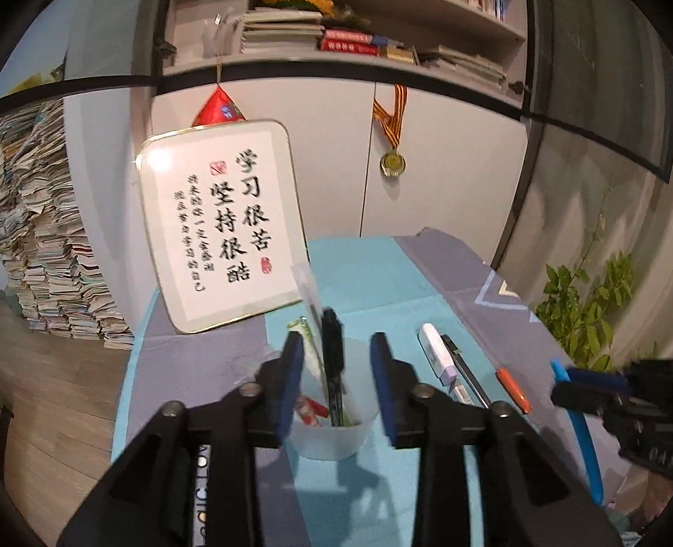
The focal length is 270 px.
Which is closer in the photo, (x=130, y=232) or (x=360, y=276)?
(x=360, y=276)

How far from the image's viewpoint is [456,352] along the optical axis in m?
0.283

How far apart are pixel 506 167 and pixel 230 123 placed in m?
0.796

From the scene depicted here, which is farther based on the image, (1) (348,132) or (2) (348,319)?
(1) (348,132)

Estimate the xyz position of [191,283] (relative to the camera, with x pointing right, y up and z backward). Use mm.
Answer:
(-171, -12, -280)

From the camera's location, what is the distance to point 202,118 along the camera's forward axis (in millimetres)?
400

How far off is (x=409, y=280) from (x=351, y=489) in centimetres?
31.1

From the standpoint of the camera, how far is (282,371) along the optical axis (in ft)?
0.295

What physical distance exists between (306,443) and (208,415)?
0.121 metres

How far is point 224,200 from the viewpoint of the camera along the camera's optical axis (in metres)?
0.285

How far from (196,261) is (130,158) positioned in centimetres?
39.9

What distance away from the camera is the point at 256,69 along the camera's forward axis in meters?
0.438

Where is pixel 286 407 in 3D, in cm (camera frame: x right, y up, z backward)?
(-1.6, -4.4, -7.8)

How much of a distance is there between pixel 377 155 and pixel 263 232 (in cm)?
41.6

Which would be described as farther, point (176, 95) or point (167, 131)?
point (167, 131)

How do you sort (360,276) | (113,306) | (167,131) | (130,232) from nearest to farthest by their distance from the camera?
1. (360,276)
2. (167,131)
3. (130,232)
4. (113,306)

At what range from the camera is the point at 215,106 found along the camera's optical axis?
0.406m

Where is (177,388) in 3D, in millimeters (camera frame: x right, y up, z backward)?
(-169, -121, -226)

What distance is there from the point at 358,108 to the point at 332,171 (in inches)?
6.62

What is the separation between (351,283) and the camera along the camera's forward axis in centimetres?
39.0

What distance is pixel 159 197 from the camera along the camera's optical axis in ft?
0.807

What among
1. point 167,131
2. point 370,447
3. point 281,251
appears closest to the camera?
point 370,447

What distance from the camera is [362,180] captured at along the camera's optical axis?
63.2 cm
